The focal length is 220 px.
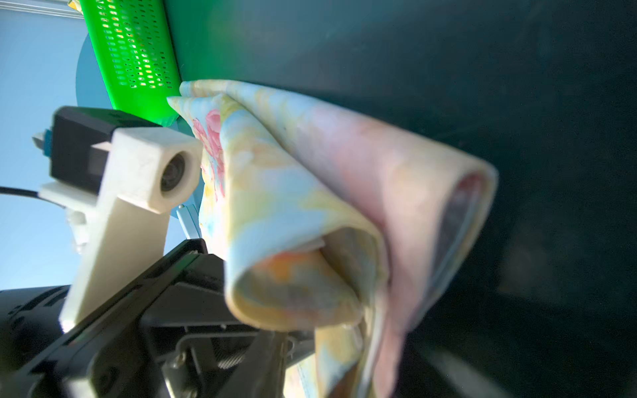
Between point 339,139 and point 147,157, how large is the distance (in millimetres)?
81

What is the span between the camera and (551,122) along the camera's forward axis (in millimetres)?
45

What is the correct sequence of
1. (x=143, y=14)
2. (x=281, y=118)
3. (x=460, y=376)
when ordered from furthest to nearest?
1. (x=143, y=14)
2. (x=281, y=118)
3. (x=460, y=376)

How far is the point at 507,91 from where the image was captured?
0.049 meters

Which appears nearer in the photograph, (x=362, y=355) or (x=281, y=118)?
(x=362, y=355)

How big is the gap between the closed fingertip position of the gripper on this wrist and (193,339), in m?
0.063

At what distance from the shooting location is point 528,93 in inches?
1.82

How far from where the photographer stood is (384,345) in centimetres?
7.4

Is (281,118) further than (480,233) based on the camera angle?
Yes

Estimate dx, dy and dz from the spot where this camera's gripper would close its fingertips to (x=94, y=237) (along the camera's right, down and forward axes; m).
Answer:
(-0.098, -0.032, 0.001)

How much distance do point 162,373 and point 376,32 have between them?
155 millimetres

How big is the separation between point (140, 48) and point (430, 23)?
0.453m

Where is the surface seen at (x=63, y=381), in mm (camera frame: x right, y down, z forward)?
(-88, 61, 77)

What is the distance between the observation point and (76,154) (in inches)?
3.64

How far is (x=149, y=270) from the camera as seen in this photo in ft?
0.407

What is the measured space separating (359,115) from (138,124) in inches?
4.07

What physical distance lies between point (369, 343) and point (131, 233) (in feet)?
0.388

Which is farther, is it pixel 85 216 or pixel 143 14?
pixel 143 14

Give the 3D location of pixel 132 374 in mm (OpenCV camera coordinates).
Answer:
(-78, 73, 94)

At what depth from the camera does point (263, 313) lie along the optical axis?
0.220ft

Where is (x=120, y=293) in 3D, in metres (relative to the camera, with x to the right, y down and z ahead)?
(-0.095, 0.046, 0.107)

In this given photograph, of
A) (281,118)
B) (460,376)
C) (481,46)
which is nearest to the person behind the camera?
(481,46)

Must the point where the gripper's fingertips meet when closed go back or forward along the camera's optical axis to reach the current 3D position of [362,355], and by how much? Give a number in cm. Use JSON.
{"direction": "back", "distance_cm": 2.2}

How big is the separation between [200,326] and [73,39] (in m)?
0.801

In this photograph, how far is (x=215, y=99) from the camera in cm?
15.6

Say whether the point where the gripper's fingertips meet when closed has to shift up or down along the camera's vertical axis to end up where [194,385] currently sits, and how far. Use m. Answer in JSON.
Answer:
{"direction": "down", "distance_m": 0.039}

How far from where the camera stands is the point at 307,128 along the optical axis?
0.088 m
